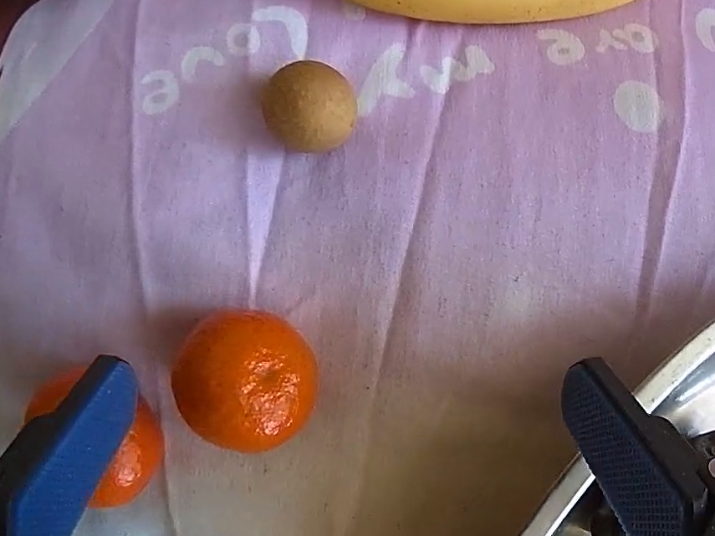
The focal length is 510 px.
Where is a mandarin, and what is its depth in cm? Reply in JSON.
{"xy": [244, 372], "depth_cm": 11.3}
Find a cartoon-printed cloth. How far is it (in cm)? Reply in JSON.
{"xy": [22, 183], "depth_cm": 14.6}
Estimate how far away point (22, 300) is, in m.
0.141
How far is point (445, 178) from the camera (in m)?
0.144
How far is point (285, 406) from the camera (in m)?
0.115
